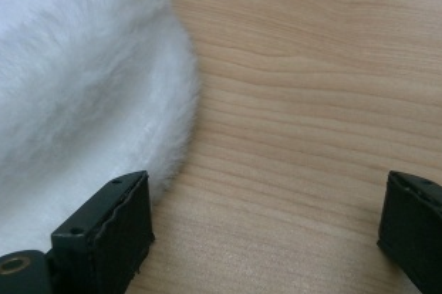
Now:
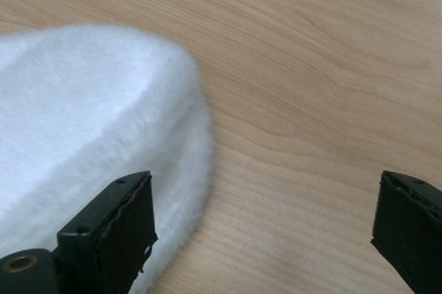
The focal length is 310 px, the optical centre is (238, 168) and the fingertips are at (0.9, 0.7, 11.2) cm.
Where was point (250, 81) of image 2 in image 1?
[234, 10]
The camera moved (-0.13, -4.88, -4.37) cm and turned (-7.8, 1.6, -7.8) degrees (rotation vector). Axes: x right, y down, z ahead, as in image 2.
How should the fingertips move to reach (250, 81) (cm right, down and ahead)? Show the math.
Same point in image 1: (234, 10)
Lens distortion: small
With the camera's turn undone = (234, 10) rotated by (7.8, -1.6, 7.8) degrees = (251, -47)
Disparity in y = -47 - 81 = -128 px
Pixels from centre = -47 - 168 = -215 px
Depth = (focal length * move down - pixels from centre * move ahead) / disparity = (310 * (-4.88) - (-215) * (-4.37)) / (-128) = (-1512.8 - 939.55) / (-128) = -2452.35 / (-128) = 19.2 cm
Right of the camera = (x - centre x) * depth / focal length = (250 - 238) * 19.2 / 310 = 0.7 cm
Down from the camera = (y - centre y) * depth / focal length = (81 - 168) * 19.2 / 310 = -5.4 cm
Offset = (right, down, depth) - fingertips = (0.7, -5.4, 19.2) - (0.9, 0.7, 11.2) = (-0.2, -6.1, 8.0) cm
If I closed now, would that point be between the fingertips? no
